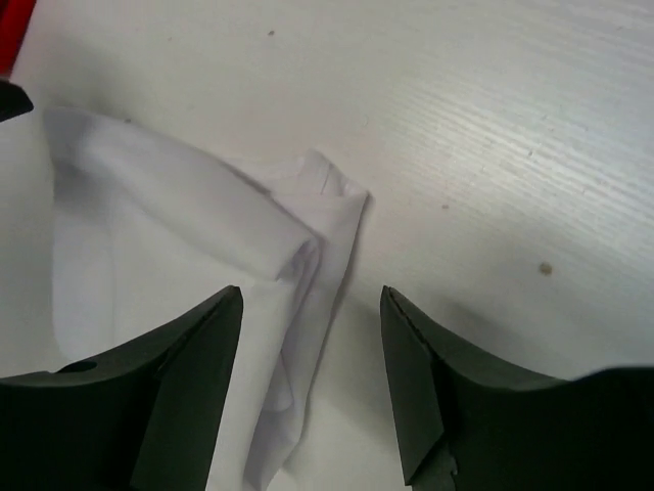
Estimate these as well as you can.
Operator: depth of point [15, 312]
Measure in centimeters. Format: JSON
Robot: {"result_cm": 40}
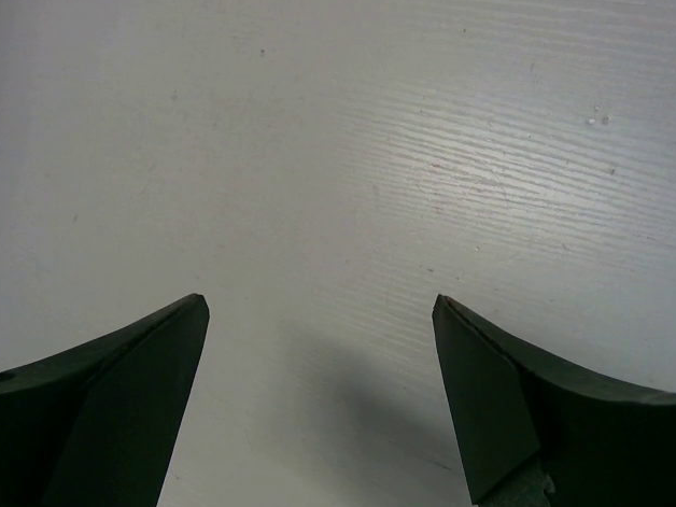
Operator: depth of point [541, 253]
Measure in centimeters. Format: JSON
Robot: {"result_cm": 19}
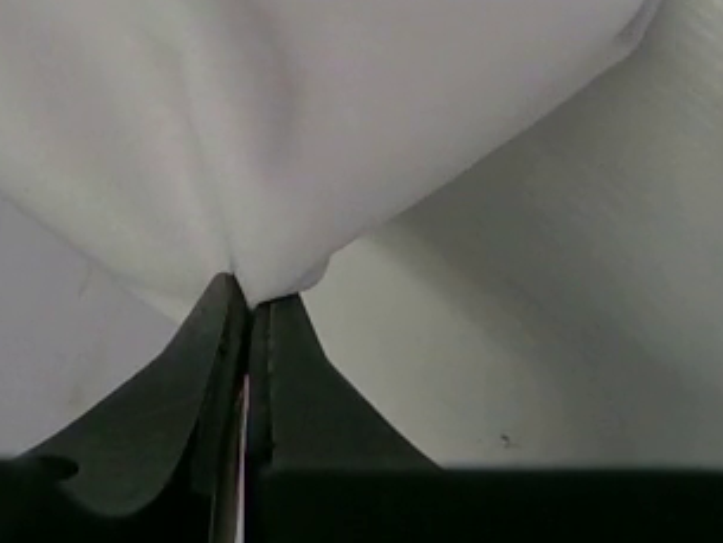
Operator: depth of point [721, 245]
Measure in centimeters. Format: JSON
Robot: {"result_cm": 25}
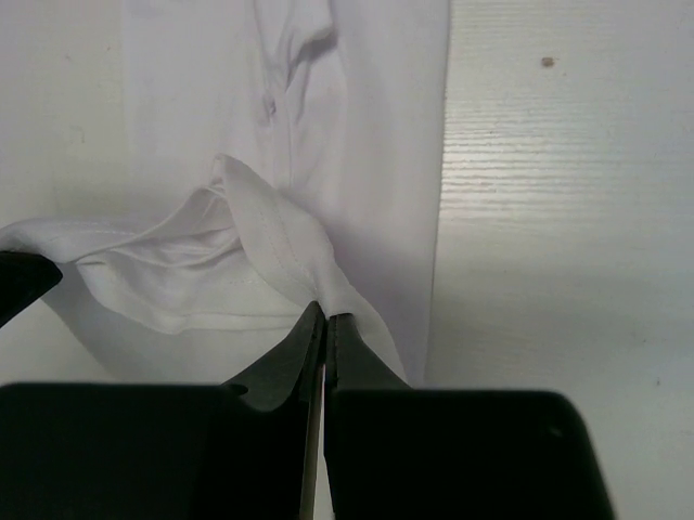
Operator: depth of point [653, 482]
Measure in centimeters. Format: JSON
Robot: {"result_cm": 23}
